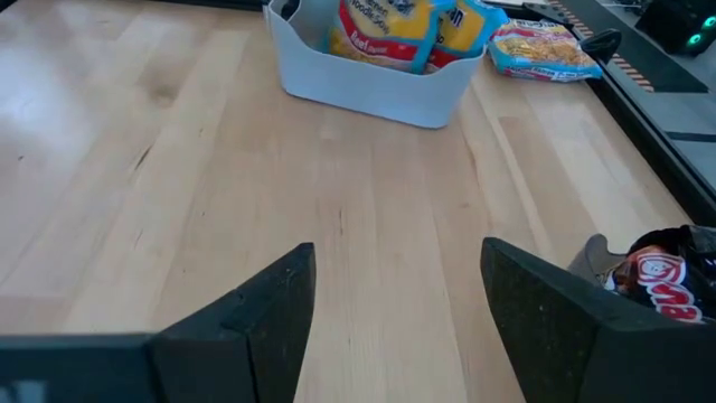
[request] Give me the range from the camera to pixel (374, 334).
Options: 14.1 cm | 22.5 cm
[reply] 22.5 cm
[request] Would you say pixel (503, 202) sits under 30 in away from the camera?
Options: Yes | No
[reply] Yes
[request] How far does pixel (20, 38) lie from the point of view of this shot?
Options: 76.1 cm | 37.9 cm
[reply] 37.9 cm
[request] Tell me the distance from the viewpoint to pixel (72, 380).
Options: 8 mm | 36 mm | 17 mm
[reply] 36 mm
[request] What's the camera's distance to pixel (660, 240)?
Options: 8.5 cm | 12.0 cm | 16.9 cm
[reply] 16.9 cm
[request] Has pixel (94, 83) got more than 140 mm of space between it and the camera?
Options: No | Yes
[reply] Yes
